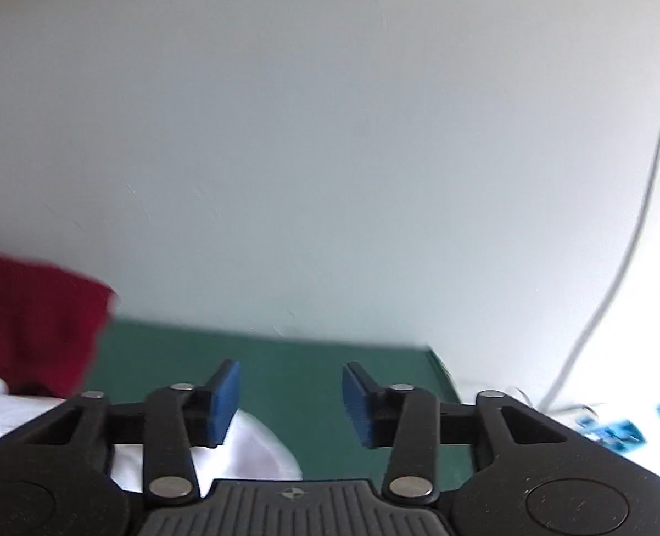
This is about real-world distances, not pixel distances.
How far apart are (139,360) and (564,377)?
0.647 m

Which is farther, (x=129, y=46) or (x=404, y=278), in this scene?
(x=404, y=278)

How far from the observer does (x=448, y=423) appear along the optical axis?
87mm

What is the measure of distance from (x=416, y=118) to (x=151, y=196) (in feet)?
1.024

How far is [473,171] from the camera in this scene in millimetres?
456

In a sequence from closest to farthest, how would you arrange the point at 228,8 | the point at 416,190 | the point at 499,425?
1. the point at 499,425
2. the point at 228,8
3. the point at 416,190

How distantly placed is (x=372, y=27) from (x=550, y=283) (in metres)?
0.412

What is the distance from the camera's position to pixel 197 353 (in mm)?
454

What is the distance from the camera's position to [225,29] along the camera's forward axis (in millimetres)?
365

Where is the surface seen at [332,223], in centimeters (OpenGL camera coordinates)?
(0.3, 5.1, -46.3)

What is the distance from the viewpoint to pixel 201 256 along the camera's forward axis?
46.1 centimetres

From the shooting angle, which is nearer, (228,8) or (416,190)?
(228,8)

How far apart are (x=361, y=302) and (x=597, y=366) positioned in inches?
18.66

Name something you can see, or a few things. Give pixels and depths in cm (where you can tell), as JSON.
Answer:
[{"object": "white cable", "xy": [648, 197]}, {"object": "pale wall", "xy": [291, 130], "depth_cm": 41.8}]

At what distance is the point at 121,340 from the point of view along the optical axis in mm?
440

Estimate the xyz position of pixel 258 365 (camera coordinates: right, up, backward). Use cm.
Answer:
(-8.2, -11.4, -46.0)

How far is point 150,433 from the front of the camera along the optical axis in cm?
6.9

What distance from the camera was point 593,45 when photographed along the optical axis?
40.2 cm
